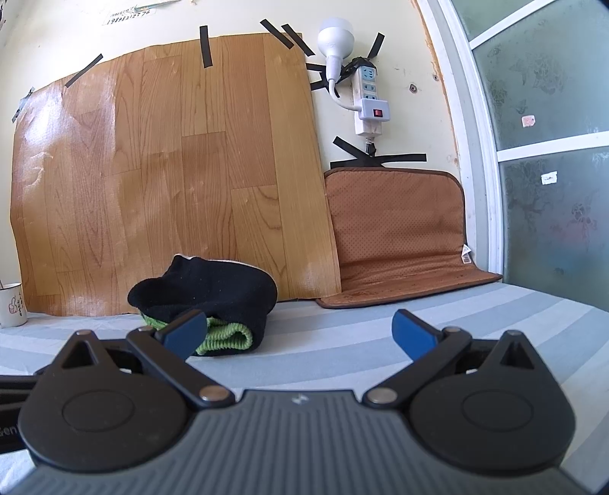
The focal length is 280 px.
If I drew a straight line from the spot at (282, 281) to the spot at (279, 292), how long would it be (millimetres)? 22
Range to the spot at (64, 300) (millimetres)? 491
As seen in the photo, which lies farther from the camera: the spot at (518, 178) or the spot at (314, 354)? spot at (518, 178)
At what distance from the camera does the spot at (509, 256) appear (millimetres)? 511
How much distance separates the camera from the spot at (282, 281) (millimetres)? 554
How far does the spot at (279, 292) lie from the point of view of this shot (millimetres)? 551
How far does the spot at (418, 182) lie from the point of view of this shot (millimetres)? 588
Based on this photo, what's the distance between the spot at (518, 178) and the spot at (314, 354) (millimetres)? 537
